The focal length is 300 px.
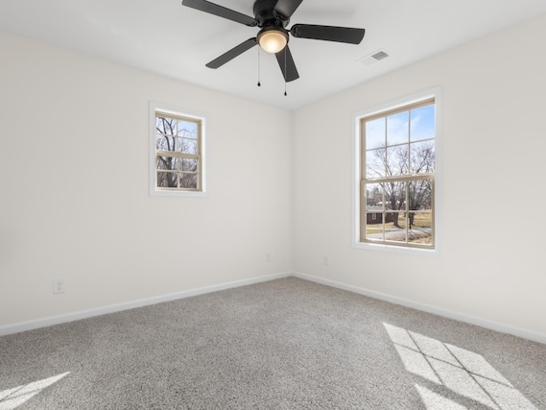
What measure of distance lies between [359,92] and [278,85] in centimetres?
102

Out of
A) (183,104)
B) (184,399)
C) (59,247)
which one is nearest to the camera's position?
(184,399)

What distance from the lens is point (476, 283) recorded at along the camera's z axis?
2.76m

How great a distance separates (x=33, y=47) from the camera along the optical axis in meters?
2.69

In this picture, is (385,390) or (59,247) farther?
(59,247)

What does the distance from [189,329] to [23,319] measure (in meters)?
1.48

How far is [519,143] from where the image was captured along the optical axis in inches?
99.0

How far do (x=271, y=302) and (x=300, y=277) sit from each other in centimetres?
124

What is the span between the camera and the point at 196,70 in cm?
332

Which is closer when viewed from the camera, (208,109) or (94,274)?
(94,274)

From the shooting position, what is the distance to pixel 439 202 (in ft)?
9.89

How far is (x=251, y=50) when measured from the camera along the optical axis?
2.90 m

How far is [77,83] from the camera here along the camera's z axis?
2.90m

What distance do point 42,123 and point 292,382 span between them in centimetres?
306

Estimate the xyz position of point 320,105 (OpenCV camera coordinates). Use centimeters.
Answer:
(69, -143, 426)

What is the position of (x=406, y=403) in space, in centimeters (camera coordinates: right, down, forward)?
(74, 110, 166)

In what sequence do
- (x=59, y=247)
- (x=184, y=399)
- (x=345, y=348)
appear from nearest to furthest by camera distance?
(x=184, y=399) → (x=345, y=348) → (x=59, y=247)

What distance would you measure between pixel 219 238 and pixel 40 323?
1.99m

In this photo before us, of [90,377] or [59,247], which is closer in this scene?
[90,377]

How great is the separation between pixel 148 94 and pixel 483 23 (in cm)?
330

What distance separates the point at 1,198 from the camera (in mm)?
2536

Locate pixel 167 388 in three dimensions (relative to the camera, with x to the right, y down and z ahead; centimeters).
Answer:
(-64, 111, 179)

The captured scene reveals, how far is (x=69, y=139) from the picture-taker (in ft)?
9.40
